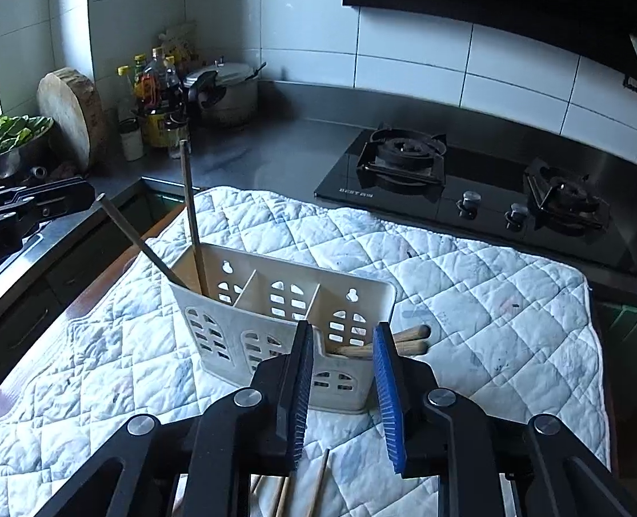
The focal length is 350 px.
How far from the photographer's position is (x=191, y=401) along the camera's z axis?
34.6cm

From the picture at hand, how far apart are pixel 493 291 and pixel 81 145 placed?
96.2cm

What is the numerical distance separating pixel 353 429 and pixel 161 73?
922 millimetres

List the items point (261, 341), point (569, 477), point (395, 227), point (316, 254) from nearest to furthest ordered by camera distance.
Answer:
point (569, 477), point (261, 341), point (316, 254), point (395, 227)

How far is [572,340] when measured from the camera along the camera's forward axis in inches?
15.59

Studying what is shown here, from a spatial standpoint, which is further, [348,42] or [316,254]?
[348,42]

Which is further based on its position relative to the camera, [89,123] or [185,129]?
[185,129]

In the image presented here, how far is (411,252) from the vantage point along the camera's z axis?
1.764 feet

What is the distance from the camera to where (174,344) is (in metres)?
0.403

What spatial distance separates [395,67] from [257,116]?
470mm

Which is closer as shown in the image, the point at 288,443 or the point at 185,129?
the point at 288,443

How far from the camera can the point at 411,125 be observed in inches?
38.27

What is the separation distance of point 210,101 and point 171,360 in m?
0.739

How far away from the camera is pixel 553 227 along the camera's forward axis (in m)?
0.646

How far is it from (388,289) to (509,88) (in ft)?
2.862

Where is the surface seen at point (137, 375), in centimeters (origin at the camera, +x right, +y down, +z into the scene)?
(-21.7, 14.1, 36.4)

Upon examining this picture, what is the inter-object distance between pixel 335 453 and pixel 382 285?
0.576 ft

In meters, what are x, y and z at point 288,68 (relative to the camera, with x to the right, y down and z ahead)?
(-0.105, -0.612, 1.016)

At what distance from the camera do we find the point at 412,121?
96.4 centimetres

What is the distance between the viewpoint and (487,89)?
33.05 inches

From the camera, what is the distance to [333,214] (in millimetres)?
616

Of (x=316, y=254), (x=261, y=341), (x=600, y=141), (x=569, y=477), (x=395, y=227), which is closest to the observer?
(x=569, y=477)

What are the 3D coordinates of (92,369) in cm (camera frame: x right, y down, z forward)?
(-28.8, 14.2, 36.3)
